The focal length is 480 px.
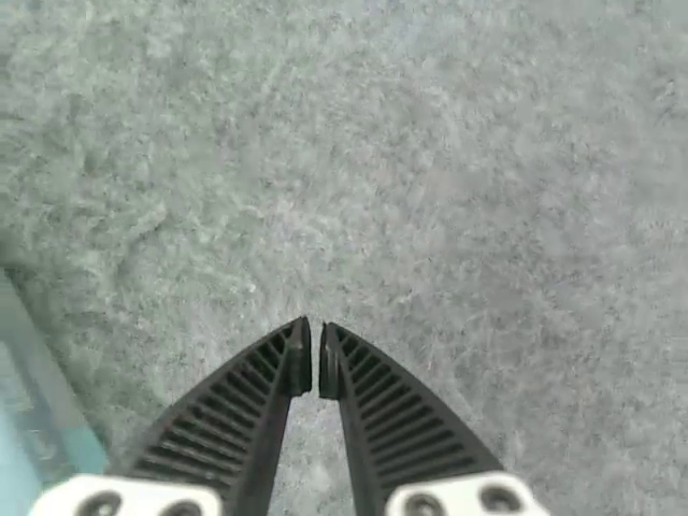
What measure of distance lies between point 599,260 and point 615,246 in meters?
0.013

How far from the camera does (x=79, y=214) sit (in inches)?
7.64

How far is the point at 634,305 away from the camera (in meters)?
0.251

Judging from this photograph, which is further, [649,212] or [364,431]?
[649,212]

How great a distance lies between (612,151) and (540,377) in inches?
4.98

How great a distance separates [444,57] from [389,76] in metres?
0.032

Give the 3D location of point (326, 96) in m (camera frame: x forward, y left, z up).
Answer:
(0.224, 0.013, 0.075)

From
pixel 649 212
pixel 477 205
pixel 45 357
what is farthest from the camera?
pixel 649 212

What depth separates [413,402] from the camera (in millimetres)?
101

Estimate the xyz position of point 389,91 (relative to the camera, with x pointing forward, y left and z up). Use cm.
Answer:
(23.2, -1.7, 8.0)

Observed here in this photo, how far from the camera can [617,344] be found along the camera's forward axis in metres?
0.246

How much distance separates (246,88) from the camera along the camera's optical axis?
8.51 inches

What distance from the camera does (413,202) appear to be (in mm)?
228

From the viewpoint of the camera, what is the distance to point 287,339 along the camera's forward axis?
0.123 meters

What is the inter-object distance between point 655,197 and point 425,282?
0.463ft

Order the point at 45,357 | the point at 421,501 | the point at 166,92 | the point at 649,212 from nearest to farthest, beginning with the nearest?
the point at 421,501
the point at 45,357
the point at 166,92
the point at 649,212

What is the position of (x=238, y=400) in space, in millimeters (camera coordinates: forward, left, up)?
(100, 24, -29)

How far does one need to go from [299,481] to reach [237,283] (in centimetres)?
8.6

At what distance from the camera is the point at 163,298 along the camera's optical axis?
19.8 centimetres

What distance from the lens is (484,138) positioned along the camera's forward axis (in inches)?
9.49

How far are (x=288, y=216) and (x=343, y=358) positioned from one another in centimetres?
10.9

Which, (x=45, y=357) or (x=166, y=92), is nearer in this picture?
(x=45, y=357)

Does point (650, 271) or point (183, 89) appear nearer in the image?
point (183, 89)
